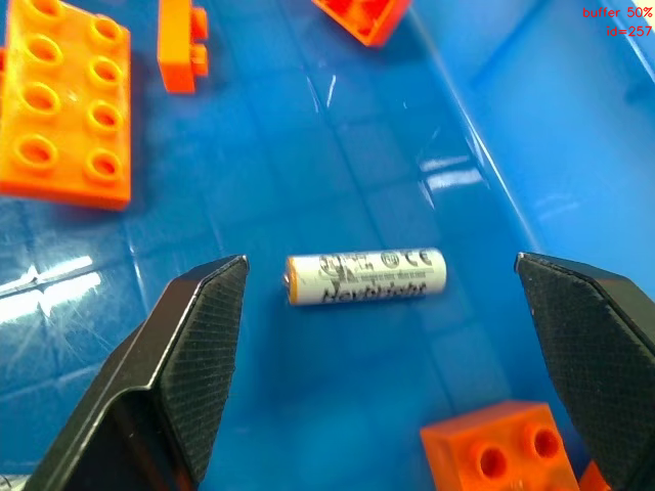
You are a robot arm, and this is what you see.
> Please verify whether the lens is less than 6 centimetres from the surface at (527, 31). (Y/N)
N.
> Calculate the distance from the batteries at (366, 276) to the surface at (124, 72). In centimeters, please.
9.5
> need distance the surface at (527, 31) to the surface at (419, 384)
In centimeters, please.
11.6
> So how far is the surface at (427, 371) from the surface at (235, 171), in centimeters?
8.6
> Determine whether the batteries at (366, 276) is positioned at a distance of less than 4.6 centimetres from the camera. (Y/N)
N.
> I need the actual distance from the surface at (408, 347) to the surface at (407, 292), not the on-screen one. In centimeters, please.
1.7
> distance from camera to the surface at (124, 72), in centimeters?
12.1
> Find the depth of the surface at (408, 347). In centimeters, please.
12.2
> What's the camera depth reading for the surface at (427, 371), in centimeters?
12.1
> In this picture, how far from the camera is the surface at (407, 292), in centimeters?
12.1
